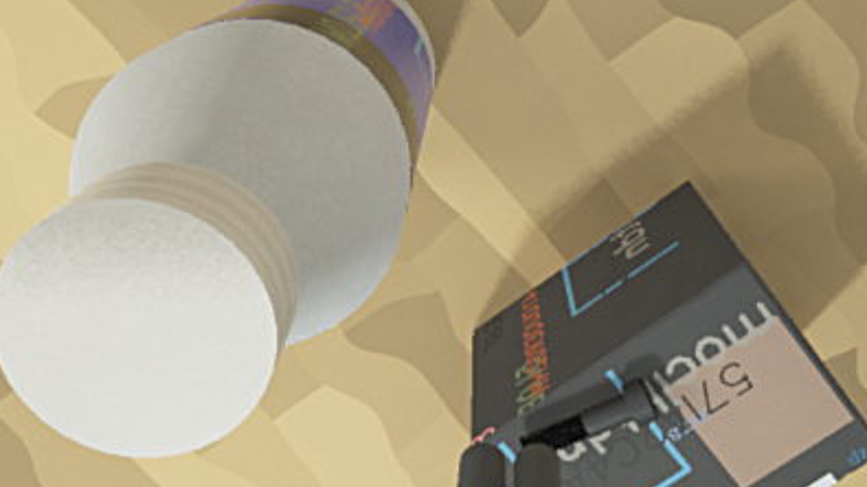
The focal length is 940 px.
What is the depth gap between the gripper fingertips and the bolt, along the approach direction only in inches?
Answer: 2.3
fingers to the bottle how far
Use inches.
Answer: 2.4
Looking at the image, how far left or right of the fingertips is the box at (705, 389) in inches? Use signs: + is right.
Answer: +1.6
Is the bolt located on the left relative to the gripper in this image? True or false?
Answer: False.
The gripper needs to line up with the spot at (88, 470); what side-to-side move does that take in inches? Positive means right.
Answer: -4.7
